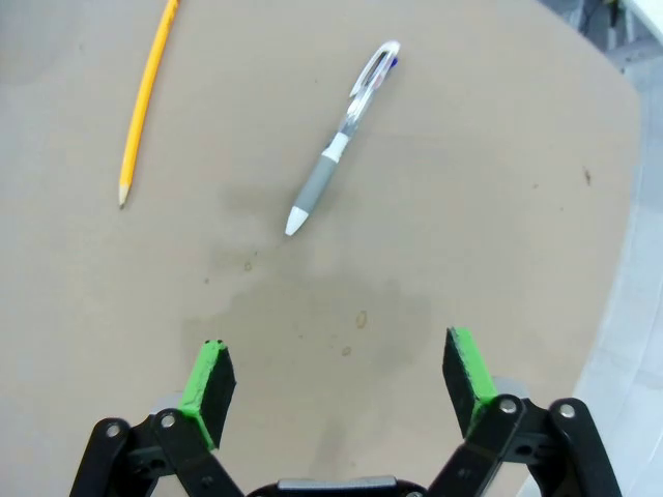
| straight-line distance the pencil at column 145, row 103 to pixel column 292, row 436 | 233 mm |
| the pale pen at column 336, row 156 z distance from camera | 215 mm |
| depth reading for pixel column 130, row 461 | 79 mm |
| larger camera distance the pencil at column 145, row 103 or pixel column 588, row 229 | pixel column 588, row 229 |
| closer one (pixel column 486, row 172, pixel column 210, row 141) | pixel column 210, row 141 |
| pixel column 292, row 436 range from camera | 231 mm |
